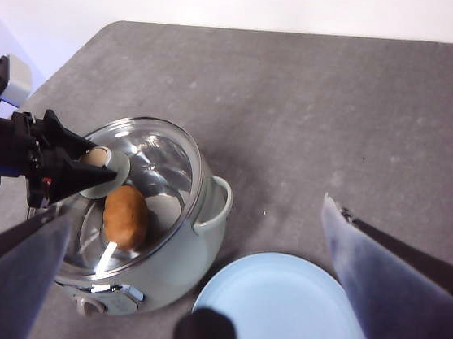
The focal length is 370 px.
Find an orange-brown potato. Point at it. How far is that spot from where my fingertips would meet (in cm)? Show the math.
Where the fingertips would meet: at (198, 213), depth ≈ 13.4 cm
Orange-brown potato: at (124, 216), depth ≈ 47.1 cm
Ahead = object depth − fingertip depth = 47.1 − 13.4 = 33.7 cm
Right of the fingertips ≈ -9.5 cm
Down from the fingertips ≈ 6.9 cm
Total distance = √(ahead² + right² + down²) = √(33.7² + (-9.5)² + 6.9²) = 35.7 cm
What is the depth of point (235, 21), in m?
0.861
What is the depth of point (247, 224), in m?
0.533
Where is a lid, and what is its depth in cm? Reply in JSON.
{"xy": [163, 154], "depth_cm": 54.1}
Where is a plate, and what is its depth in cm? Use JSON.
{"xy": [275, 294], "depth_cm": 45.4}
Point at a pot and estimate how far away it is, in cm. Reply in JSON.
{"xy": [110, 281], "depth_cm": 39.6}
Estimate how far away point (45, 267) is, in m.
0.110
